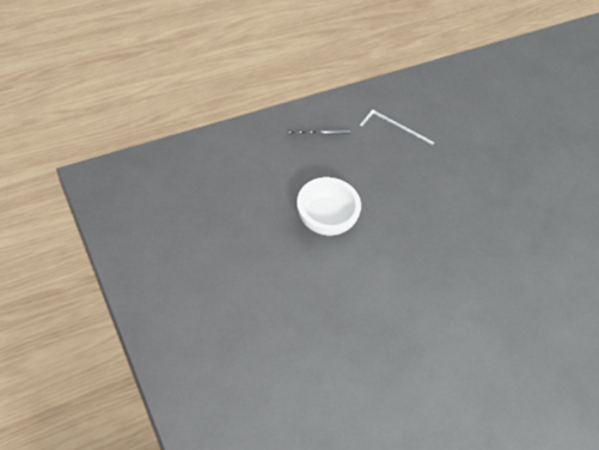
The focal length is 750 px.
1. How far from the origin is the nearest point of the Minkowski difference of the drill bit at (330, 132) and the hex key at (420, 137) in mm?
14
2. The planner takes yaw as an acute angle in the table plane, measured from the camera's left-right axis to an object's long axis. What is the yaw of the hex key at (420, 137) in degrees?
33
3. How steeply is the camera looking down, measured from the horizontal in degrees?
56
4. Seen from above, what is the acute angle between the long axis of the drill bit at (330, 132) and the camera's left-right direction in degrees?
6
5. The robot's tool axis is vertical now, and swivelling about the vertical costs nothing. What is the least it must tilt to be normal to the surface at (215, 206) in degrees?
0
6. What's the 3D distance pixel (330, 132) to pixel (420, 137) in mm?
104
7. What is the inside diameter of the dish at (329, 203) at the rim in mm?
55
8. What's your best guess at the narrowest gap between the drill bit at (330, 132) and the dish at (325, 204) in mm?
79
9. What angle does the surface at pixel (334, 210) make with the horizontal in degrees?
0
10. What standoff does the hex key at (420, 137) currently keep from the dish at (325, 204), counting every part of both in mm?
100
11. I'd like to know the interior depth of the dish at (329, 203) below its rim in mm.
19
